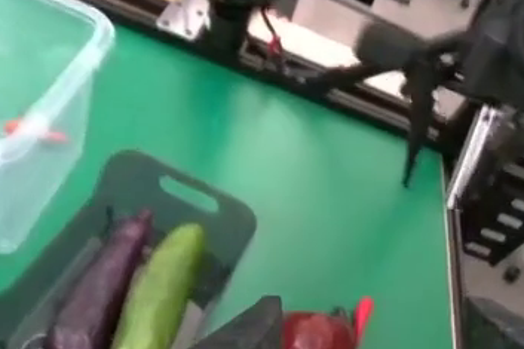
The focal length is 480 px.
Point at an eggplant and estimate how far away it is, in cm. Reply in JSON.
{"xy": [80, 331], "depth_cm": 35.0}
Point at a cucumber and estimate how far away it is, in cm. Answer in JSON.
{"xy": [164, 285], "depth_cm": 39.2}
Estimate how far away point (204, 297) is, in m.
0.444
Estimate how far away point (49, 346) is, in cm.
34.1
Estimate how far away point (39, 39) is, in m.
0.415
